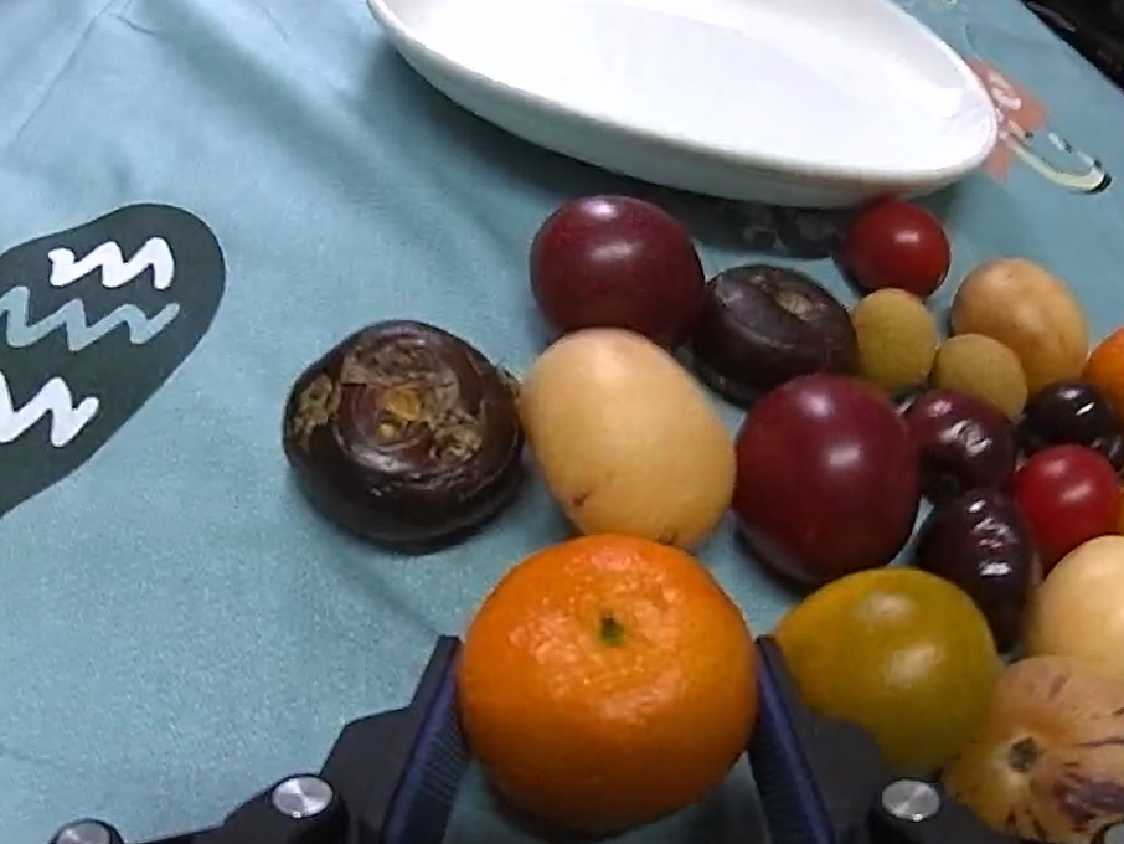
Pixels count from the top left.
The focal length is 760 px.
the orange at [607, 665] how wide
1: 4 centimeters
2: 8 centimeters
1
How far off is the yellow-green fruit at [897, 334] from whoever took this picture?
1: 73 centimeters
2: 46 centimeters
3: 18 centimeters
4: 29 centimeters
3
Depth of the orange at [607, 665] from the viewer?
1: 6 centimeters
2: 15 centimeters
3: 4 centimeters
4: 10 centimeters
4
